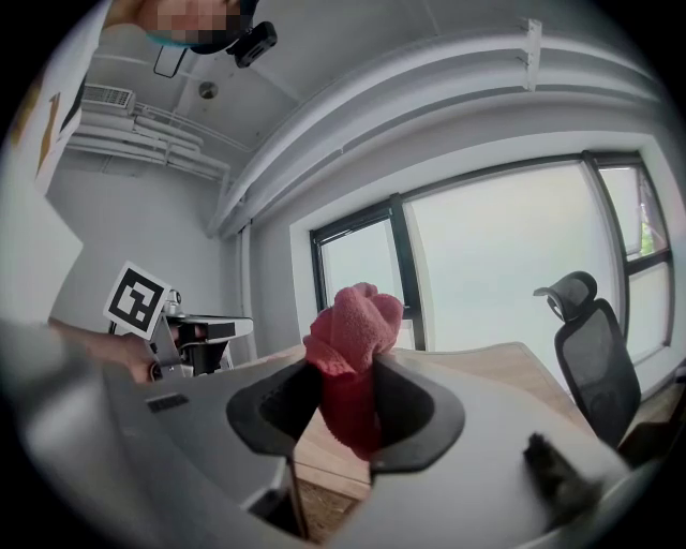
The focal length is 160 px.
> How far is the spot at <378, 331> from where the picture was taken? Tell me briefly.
The camera is 8.7 cm from the spot at <378, 331>.
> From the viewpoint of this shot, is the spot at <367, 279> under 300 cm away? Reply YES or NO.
YES
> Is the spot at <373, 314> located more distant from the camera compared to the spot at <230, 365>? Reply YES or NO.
NO
